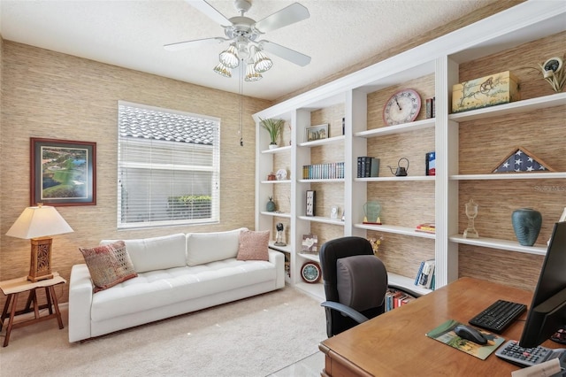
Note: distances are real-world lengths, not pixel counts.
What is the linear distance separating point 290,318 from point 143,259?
1818 mm

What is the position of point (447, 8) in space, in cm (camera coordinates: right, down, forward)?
(137, -151, 234)

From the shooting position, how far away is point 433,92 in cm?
270

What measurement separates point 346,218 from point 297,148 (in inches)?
51.1

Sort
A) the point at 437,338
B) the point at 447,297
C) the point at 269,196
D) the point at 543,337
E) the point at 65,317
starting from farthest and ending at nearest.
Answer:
1. the point at 269,196
2. the point at 65,317
3. the point at 447,297
4. the point at 437,338
5. the point at 543,337

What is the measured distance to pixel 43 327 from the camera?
275 centimetres

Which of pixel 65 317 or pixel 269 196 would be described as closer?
pixel 65 317

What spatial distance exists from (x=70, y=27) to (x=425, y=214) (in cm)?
387

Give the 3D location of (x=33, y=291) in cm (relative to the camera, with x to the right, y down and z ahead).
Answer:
(-245, 101, 274)

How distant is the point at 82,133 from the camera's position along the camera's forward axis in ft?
10.8

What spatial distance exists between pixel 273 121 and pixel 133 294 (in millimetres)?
3079

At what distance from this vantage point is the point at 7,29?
269 cm

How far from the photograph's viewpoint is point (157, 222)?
383cm

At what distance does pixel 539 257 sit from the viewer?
81.7 inches

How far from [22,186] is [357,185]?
3.63 m

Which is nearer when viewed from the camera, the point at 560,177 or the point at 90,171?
the point at 560,177

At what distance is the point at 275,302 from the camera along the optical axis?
3416mm

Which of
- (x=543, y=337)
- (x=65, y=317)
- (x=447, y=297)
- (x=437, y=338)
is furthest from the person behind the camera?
(x=65, y=317)

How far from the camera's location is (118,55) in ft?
10.5

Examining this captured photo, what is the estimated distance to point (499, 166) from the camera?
2168mm

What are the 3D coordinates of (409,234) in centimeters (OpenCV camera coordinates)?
(122, 44, 268)

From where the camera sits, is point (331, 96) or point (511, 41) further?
point (331, 96)

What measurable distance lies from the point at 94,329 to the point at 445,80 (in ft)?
12.3
